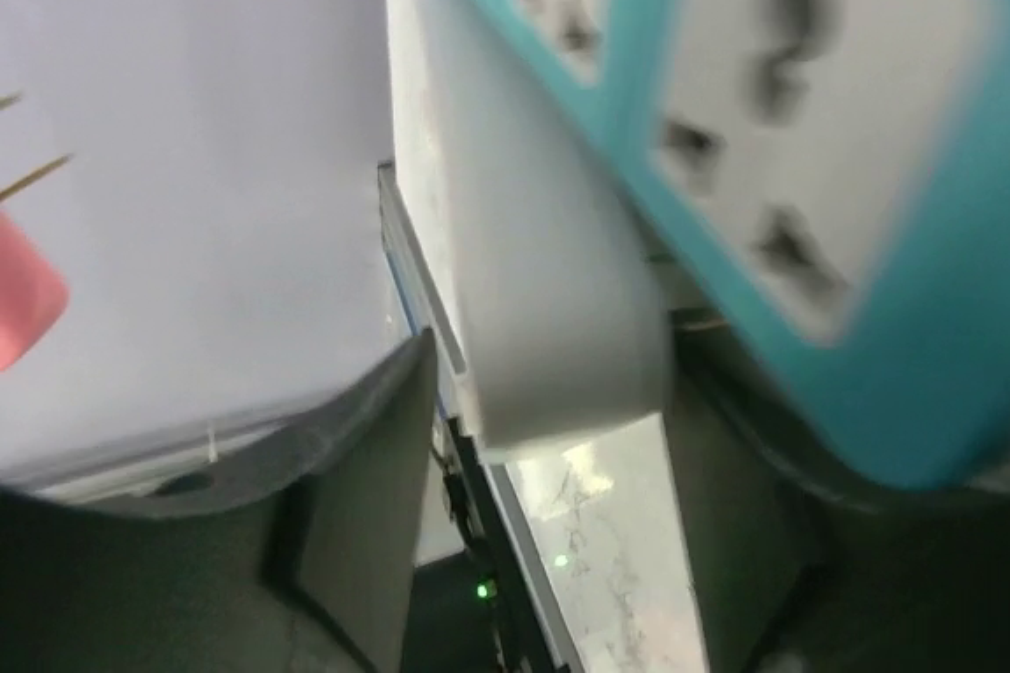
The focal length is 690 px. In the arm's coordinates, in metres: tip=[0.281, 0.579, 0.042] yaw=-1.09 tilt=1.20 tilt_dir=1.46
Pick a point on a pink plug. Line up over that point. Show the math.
Pink plug: pixel (32, 290)
Going straight down, the gripper lands at: (549, 349)
Offset right in the picture ≈ -0.024 m
Offset up in the picture ≈ 0.021 m
Picture right, in the arm's axes = (cos(yaw), sin(yaw)) = (cos(-1.09), sin(-1.09)) = (0.462, -0.887)
Picture up, in the arm's axes = (-sin(yaw), cos(yaw)) = (0.887, 0.462)
Move = offset right · picture right + offset up · picture up = -0.024 · (0.462, -0.887) + 0.021 · (0.887, 0.462) = (0.008, 0.031) m
Target = tip + move = (0.281, 0.579) + (0.008, 0.031) = (0.289, 0.610) m
Length of the move = √(0.008² + 0.031²) = 0.032 m
Lined up before moving (within 0.02 m)? 0.032 ≥ 0.02, so no
